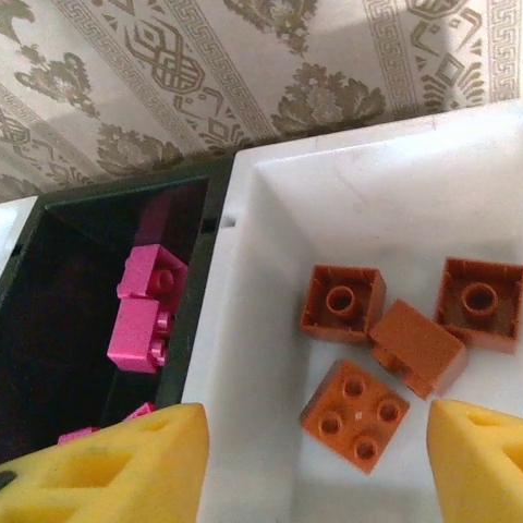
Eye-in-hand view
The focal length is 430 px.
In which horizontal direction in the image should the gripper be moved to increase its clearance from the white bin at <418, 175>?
left
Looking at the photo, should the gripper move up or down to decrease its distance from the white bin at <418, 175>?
up
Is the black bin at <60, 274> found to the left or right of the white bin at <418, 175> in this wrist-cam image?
left
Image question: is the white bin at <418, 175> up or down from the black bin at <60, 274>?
up
